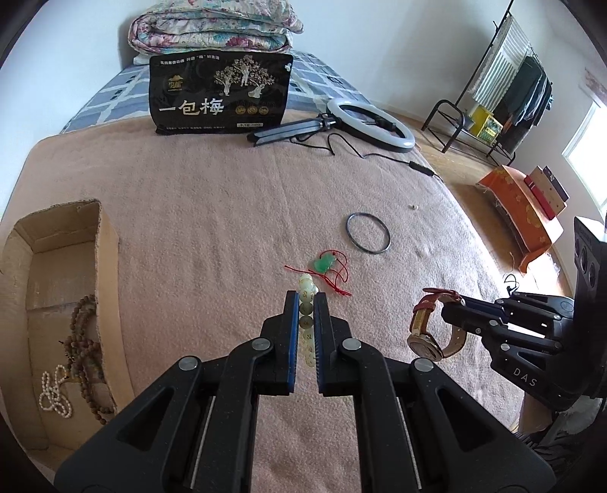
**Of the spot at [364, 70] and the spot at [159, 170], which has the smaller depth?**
The spot at [159, 170], I think.

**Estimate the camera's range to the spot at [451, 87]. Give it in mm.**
Somewhere near 1492 mm.

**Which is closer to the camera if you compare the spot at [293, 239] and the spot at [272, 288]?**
That would be the spot at [272, 288].

